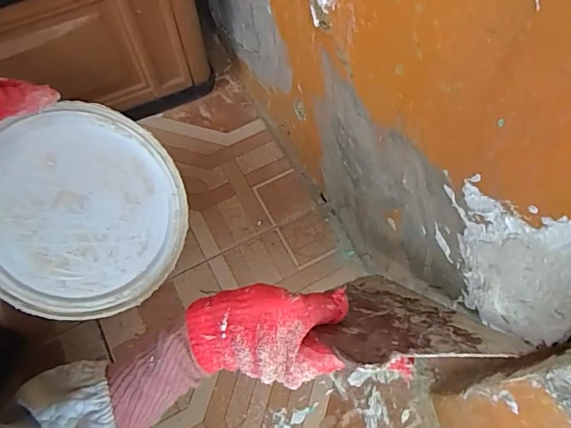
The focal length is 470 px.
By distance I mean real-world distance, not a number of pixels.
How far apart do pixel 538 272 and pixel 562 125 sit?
0.314 feet

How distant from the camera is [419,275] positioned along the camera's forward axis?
0.424m

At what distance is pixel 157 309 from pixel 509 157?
0.422m

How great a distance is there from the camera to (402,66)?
1.006ft

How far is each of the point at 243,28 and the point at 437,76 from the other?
37.1 centimetres

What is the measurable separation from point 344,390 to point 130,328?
9.89 inches

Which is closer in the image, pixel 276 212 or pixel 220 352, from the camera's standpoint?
pixel 220 352

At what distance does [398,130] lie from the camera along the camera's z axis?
1.135 feet

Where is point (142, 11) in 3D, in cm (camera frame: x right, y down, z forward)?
(-15.9, -22.4, 51.6)

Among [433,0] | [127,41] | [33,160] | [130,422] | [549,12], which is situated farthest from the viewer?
[127,41]

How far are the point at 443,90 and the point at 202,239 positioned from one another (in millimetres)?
375

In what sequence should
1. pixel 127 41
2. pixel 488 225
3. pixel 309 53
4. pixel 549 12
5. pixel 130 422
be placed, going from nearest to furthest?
pixel 549 12
pixel 488 225
pixel 130 422
pixel 309 53
pixel 127 41

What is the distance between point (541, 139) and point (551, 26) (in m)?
0.055

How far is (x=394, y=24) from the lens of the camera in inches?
11.50

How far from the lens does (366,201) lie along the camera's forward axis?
47.1 cm

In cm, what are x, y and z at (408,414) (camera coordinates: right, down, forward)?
(12.9, 21.2, 49.8)

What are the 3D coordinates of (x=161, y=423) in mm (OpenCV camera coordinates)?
(-133, 225, 500)

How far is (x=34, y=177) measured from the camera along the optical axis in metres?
0.376

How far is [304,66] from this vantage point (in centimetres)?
45.8

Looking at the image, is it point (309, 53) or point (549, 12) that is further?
point (309, 53)

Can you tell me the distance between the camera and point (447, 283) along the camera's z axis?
380 mm

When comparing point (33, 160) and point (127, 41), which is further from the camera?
point (127, 41)

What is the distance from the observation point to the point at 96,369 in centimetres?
36.0
